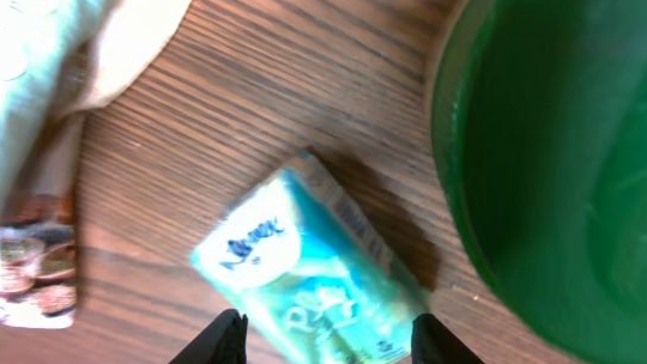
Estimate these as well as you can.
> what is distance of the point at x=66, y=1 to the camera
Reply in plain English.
From the viewpoint of this photo, the point at x=66, y=1 is 10.8 centimeters away.
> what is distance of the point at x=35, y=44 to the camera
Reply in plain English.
From the viewpoint of this photo, the point at x=35, y=44 is 10.7 centimeters away.
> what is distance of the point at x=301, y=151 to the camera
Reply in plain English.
From the viewpoint of this photo, the point at x=301, y=151 is 13.7 centimeters away.
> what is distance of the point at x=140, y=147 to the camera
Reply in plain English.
From the viewpoint of this photo, the point at x=140, y=147 is 15.4 centimeters away.
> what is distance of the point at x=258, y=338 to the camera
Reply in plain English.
From the viewpoint of this photo, the point at x=258, y=338 is 17.4 centimeters away.
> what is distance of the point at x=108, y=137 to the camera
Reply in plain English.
From the viewpoint of this photo, the point at x=108, y=137 is 15.6 centimeters away.
